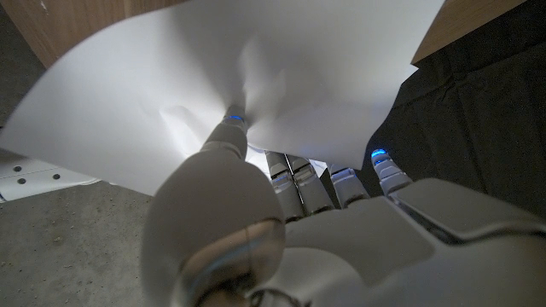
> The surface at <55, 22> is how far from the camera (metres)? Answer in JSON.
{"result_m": 0.230}
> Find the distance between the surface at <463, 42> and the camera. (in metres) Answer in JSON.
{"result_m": 0.483}
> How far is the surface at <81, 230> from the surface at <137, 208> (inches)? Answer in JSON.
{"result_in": 6.4}
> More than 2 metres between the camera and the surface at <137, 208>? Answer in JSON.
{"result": false}
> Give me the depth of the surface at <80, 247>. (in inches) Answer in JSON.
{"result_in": 25.0}
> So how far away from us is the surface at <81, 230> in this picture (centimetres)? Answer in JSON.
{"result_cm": 64.3}
